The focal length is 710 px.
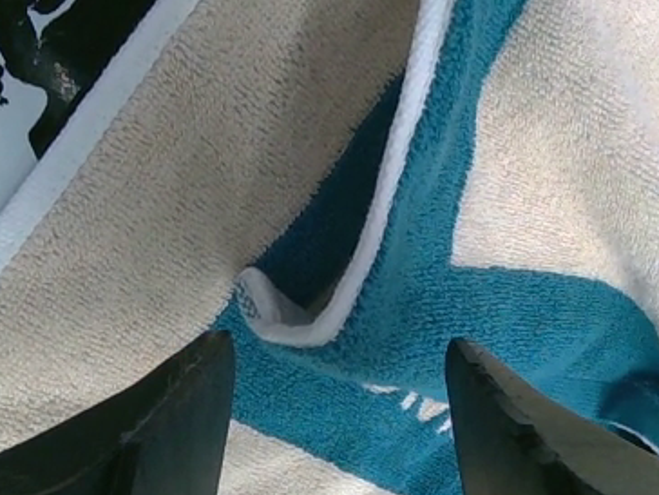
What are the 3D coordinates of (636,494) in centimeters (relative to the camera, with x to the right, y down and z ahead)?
(3.0, 2.4, 6.8)

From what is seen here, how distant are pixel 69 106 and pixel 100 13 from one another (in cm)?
1.8

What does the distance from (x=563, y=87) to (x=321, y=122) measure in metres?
0.064

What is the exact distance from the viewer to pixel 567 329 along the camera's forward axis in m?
0.217

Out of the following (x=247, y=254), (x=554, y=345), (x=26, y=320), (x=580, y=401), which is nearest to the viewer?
(x=26, y=320)

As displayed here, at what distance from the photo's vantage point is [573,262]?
0.681 feet

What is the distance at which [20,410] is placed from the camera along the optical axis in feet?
0.499

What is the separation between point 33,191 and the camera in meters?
0.137

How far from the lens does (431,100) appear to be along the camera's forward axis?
143mm

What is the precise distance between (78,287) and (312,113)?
6.3cm

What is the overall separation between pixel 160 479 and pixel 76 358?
0.225 ft

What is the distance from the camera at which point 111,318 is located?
0.155m

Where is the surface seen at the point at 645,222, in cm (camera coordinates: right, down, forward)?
(9.1, -0.7, 20.0)

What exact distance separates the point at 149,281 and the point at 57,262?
21 mm

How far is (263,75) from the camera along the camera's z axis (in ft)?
0.488

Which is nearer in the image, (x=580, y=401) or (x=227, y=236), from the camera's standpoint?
(x=227, y=236)

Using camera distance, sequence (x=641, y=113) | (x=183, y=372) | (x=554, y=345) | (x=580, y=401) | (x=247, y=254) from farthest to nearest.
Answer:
(x=580, y=401) → (x=554, y=345) → (x=641, y=113) → (x=247, y=254) → (x=183, y=372)

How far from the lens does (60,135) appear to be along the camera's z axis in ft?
0.446

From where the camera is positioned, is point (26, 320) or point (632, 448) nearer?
point (632, 448)

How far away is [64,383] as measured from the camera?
0.507 ft

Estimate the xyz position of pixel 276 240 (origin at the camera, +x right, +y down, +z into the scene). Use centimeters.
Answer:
(-1.2, -0.2, 16.7)

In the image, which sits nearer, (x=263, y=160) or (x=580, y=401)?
(x=263, y=160)

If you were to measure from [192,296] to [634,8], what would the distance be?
0.134m
